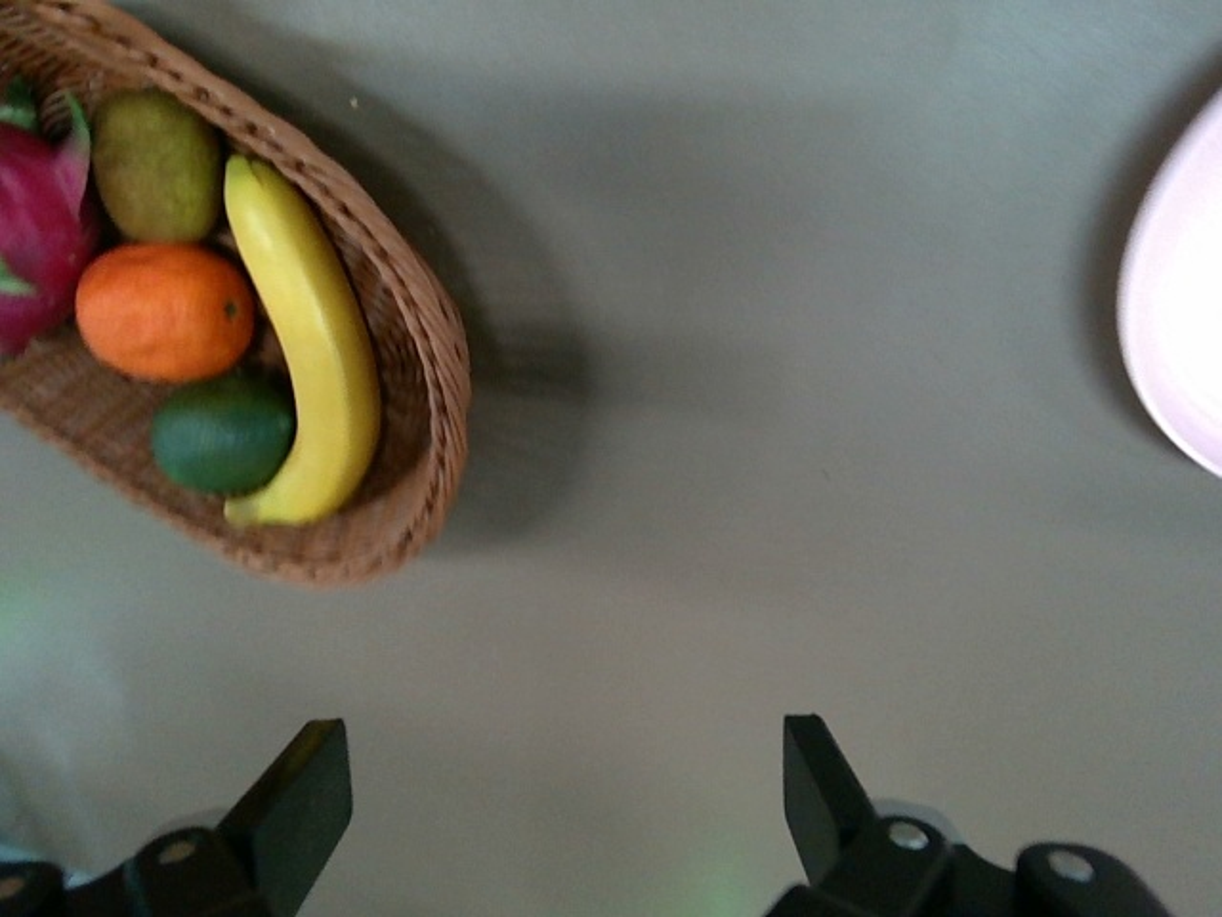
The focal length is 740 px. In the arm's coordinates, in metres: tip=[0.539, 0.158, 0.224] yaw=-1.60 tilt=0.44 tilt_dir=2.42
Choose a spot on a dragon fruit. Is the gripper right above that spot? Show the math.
Dragon fruit: at (48, 214)
Spot straight below the gripper: (722, 387)
Offset right in the picture ~ -0.293 m
Offset up in the picture ~ 0.084 m
Picture right, in the arm's axes = (cos(yaw), sin(yaw)) = (cos(-1.60), sin(-1.60)) = (-0.029, -1.000)
Picture up, in the arm's axes = (-sin(yaw), cos(yaw)) = (1.000, -0.029)
Move = offset right * picture right + offset up * picture up = -0.293 * (-0.029, -1.000) + 0.084 * (1.000, -0.029) = (0.092, 0.291) m
Goal = tip + move = (0.539, 0.158) + (0.092, 0.291) = (0.631, 0.449) m
Length of the move = sqrt(0.092**2 + 0.291**2) = 0.305 m
Lined up (within 0.02 m)? 0.305 >= 0.02, so no
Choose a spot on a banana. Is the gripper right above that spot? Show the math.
Banana: at (291, 258)
Spot straight below the gripper: (722, 387)
Offset right in the picture ~ -0.194 m
Offset up in the picture ~ 0.062 m
Picture right, in the arm's axes = (cos(yaw), sin(yaw)) = (cos(-1.60), sin(-1.60)) = (-0.029, -1.000)
Picture up, in the arm's axes = (-sin(yaw), cos(yaw)) = (1.000, -0.029)
Move = offset right * picture right + offset up * picture up = -0.194 * (-0.029, -1.000) + 0.062 * (1.000, -0.029) = (0.068, 0.192) m
Goal = tip + move = (0.539, 0.158) + (0.068, 0.192) = (0.607, 0.350) m
Length of the move = sqrt(0.068**2 + 0.192**2) = 0.204 m
Lined up (within 0.02 m)? 0.204 >= 0.02, so no
